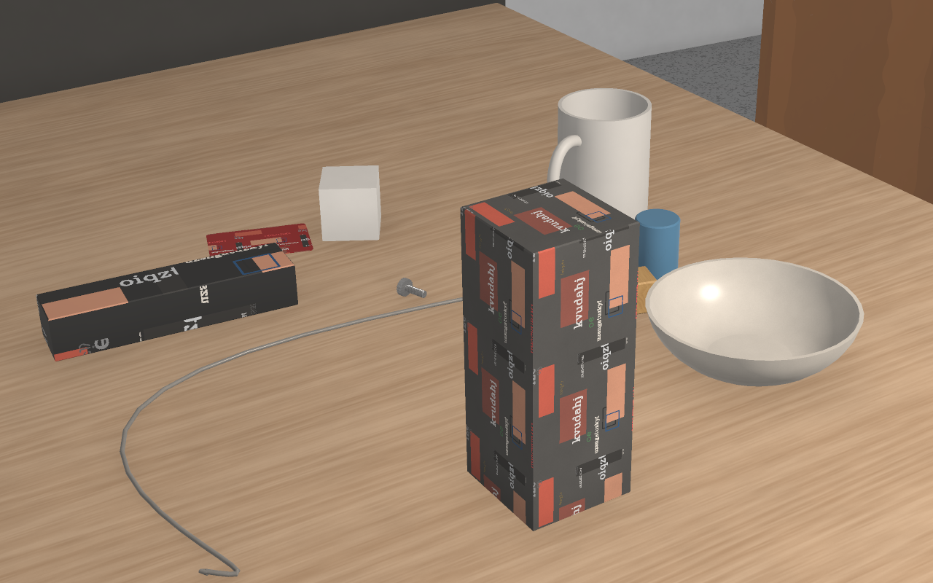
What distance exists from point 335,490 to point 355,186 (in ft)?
1.217

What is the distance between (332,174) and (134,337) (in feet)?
0.805

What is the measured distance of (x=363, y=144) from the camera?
1457mm

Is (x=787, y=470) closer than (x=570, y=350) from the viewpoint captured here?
No

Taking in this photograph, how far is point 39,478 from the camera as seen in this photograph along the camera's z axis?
0.967m

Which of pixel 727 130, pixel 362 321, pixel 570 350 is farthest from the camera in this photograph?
pixel 727 130

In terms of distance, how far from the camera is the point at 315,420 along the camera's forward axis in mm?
1021

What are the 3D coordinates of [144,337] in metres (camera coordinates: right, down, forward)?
(-0.242, 0.035, 1.122)

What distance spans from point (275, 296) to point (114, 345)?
5.00 inches

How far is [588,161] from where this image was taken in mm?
1233

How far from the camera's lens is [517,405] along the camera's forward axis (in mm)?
879

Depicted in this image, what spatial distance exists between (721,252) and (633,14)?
3037mm

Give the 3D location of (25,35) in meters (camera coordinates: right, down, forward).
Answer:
(-0.463, -0.269, 1.567)

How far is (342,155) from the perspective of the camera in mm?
1434

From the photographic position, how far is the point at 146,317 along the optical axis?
1115mm

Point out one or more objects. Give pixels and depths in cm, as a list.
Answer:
- cylinder (659,240): 116.4 cm
- box (549,348): 85.1 cm

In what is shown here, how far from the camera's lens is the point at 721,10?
4.292 m

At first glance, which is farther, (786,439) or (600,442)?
(786,439)
